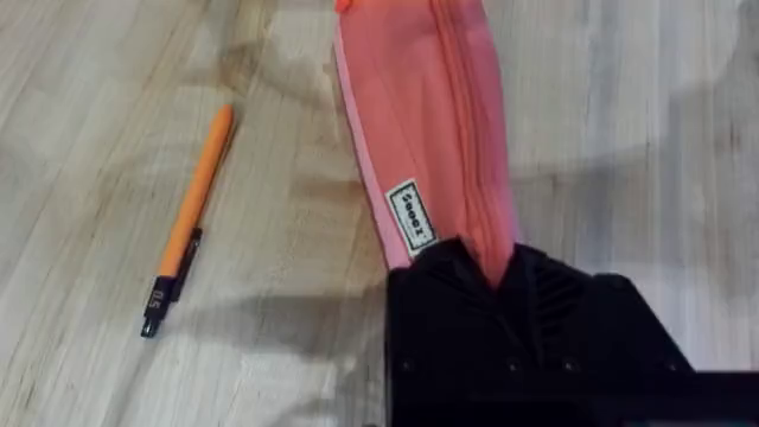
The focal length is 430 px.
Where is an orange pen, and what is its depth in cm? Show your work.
Position in the image: (185, 236)
Edge pixels: (149, 337), (231, 107)
Apparent span = sqrt((231 - 149)^2 + (337 - 107)^2) = 244 px
True span: about 14.4 cm
Distance = focal length * true span / apparent span = 430 * 14.4 / 244 = 25.4 cm
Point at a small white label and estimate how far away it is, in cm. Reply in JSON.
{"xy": [404, 199], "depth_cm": 22.5}
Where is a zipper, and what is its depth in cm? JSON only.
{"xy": [470, 116], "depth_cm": 20.3}
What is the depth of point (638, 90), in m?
0.312
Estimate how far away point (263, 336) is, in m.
0.241
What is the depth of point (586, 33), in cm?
32.4
